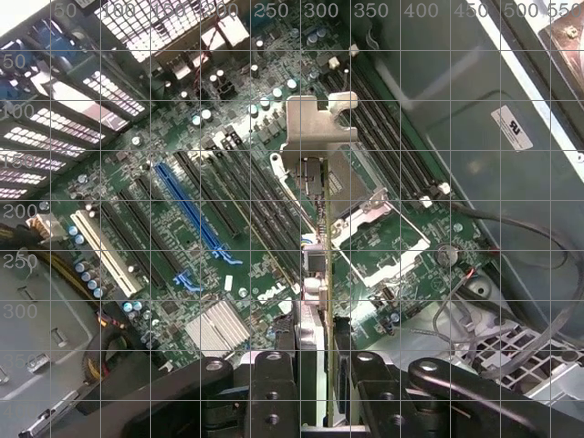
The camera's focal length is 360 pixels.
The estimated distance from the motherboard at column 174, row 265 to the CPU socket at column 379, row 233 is 185 millimeters.
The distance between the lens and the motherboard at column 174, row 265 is 318 millimeters.
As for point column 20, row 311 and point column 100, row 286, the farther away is point column 100, row 286.
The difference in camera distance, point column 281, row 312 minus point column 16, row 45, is 139 millimeters.
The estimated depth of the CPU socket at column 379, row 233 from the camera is 326 millimeters.
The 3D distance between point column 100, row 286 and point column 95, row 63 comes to 190 millimeters.
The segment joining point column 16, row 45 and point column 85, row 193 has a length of 152 millimeters.
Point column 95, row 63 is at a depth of 215 millimeters.
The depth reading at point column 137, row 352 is 292 millimeters.
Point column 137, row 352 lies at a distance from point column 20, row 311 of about 89 millimeters.
